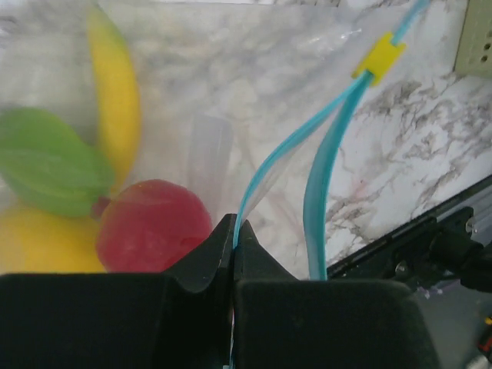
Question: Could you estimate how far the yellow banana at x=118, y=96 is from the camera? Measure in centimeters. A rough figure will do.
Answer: Roughly 25 cm.

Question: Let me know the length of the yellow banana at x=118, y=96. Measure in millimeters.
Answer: Maybe 134 mm.

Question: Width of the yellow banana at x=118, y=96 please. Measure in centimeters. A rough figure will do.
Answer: Somewhere near 3 cm.

